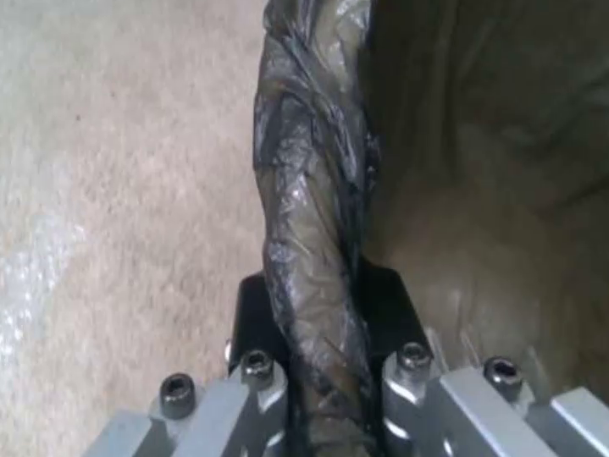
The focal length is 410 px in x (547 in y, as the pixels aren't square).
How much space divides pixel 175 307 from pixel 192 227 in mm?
62

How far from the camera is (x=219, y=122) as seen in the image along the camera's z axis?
1.421 feet

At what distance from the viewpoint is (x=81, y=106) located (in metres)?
0.431

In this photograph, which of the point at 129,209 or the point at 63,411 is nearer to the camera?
the point at 63,411

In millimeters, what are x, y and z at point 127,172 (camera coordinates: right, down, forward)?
(-179, -43, 407)

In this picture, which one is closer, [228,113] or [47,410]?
[47,410]

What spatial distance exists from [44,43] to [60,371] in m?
0.296

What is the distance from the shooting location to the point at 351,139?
12.0 cm

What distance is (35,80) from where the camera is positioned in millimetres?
439

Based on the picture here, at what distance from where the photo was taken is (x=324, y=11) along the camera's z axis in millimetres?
127

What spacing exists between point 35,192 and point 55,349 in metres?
0.129

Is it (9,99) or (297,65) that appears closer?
(297,65)

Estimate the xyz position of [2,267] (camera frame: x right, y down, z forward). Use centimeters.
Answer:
(-28.2, 2.7, 36.3)

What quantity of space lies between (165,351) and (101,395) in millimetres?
59

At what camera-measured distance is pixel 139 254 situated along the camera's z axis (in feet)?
1.235

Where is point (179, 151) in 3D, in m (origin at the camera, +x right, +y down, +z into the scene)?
(-0.128, -0.060, 0.418)

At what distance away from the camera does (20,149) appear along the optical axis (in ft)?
1.339

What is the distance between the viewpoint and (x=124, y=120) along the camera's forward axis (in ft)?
1.404

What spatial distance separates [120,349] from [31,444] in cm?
8.8

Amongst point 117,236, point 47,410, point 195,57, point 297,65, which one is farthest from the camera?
point 195,57

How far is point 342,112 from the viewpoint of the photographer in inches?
4.76

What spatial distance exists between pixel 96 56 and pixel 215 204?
8.07 inches

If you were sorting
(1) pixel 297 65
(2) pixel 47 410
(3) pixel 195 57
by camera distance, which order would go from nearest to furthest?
(1) pixel 297 65 < (2) pixel 47 410 < (3) pixel 195 57
